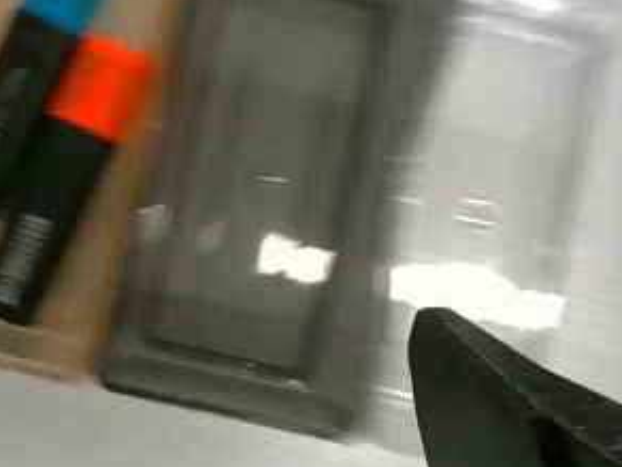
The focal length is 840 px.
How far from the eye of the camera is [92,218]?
11.63 inches

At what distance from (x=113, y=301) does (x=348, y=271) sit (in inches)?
3.59

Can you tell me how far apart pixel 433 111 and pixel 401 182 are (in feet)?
0.10

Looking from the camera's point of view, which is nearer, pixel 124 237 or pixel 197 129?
pixel 124 237

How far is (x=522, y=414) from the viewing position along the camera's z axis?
9.8cm

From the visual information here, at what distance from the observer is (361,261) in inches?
12.44

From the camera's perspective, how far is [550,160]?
0.33 metres

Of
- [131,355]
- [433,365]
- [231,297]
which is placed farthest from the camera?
[231,297]

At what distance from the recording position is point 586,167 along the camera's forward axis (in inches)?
12.98

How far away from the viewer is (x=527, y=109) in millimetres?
327

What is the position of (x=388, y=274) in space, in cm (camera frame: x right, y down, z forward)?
(2.8, 1.5, 31.7)

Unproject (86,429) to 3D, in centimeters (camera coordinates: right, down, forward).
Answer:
(-8.2, 7.2, 29.9)

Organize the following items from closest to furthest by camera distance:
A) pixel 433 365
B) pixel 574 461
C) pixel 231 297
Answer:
pixel 574 461 < pixel 433 365 < pixel 231 297

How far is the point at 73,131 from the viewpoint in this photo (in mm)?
277

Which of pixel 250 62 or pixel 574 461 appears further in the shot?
pixel 250 62

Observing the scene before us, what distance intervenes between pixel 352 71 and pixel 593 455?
249 millimetres

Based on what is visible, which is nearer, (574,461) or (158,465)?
(574,461)

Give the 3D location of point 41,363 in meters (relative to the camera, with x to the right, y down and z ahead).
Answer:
(-0.098, 0.047, 0.296)

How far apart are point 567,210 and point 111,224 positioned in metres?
0.17

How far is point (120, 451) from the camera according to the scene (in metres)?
0.30

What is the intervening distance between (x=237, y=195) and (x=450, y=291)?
8.7cm

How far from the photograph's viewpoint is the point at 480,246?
0.32 meters

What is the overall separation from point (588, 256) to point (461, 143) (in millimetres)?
64
